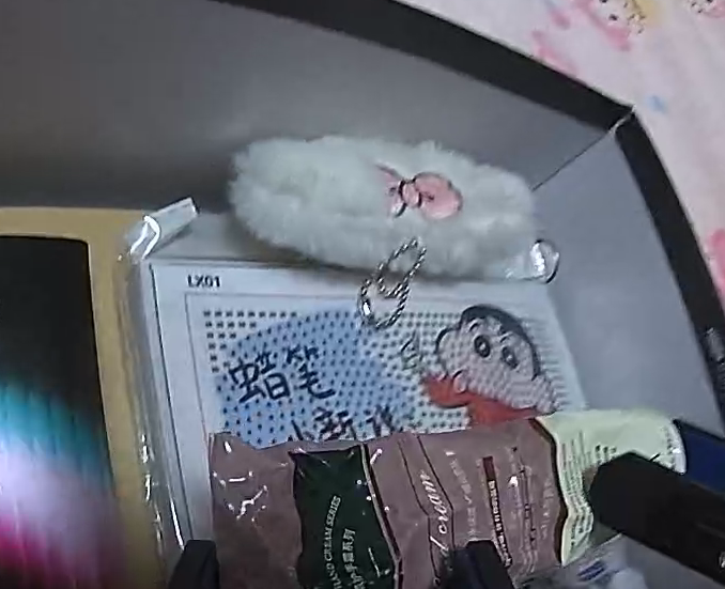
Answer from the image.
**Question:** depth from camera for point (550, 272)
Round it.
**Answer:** around 0.28 m

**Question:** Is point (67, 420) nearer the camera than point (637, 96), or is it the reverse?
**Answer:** point (67, 420)

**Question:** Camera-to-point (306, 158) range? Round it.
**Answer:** around 0.18 m

